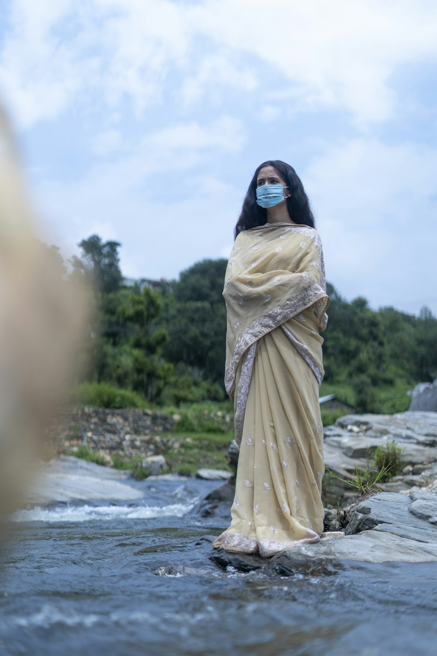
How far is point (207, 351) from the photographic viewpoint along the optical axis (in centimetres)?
3706

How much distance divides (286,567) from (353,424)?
8026 millimetres

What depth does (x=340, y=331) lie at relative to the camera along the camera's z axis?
41.6 meters

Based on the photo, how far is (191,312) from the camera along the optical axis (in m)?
37.7

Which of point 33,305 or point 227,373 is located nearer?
point 33,305

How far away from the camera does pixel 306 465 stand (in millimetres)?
3689

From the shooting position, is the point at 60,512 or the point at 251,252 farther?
the point at 60,512

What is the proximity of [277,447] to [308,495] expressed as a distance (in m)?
0.37

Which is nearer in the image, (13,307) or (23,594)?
(13,307)

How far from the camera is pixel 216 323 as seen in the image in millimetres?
36812

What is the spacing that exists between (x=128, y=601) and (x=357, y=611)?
32.7 inches

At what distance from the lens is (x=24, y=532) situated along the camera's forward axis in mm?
4512

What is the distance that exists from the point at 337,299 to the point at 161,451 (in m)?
29.8

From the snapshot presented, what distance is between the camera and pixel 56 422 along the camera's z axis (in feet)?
2.63

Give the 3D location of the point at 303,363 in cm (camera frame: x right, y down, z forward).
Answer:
(57, 23, 391)

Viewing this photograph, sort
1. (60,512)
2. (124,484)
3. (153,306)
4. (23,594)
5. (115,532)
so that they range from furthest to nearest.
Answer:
(153,306), (124,484), (60,512), (115,532), (23,594)

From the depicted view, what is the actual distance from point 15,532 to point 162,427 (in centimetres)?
1831

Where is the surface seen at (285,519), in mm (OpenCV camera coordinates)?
(408, 1163, 3562)

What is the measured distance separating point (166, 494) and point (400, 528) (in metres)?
6.99

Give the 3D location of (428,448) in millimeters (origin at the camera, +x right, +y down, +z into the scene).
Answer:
(2741, 1569, 7633)

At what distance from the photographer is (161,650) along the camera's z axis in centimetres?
163

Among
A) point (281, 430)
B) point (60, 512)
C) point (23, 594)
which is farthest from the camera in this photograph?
point (60, 512)

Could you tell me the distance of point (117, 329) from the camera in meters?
32.8
